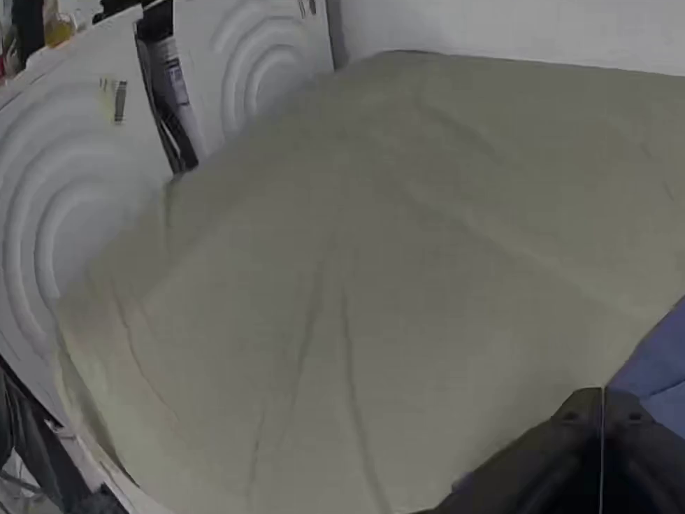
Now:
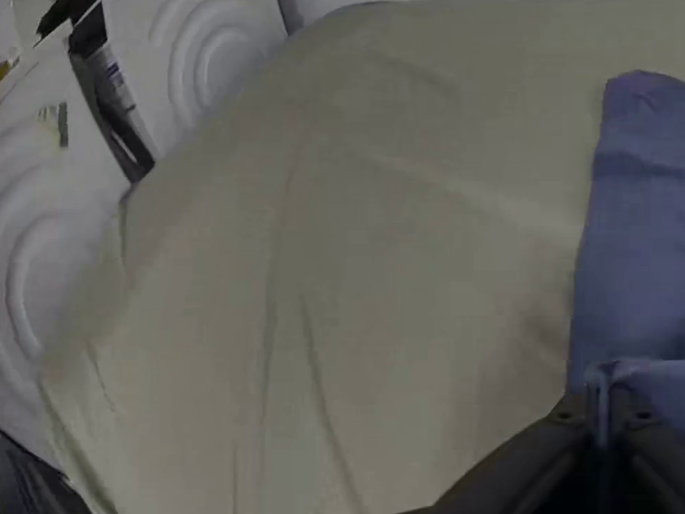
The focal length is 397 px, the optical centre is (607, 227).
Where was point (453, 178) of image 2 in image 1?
[480, 222]
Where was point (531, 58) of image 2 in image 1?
[554, 126]
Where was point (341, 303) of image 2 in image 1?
[378, 305]
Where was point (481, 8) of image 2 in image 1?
[515, 71]
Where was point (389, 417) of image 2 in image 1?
[408, 395]
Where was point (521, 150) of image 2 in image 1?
[538, 206]
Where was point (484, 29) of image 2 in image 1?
[516, 94]
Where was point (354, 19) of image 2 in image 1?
[399, 63]
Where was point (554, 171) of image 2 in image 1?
[562, 226]
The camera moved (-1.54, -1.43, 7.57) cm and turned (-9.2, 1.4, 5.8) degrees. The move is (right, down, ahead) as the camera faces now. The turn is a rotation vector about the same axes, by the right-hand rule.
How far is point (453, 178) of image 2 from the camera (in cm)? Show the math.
Match in image 1: (480, 222)
Lens distortion: too large to triangulate
Depth by eye ≈ 33.7 cm
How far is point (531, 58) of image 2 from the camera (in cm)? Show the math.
Match in image 1: (554, 126)
Lens distortion: too large to triangulate
Depth by eye ≈ 52.7 cm
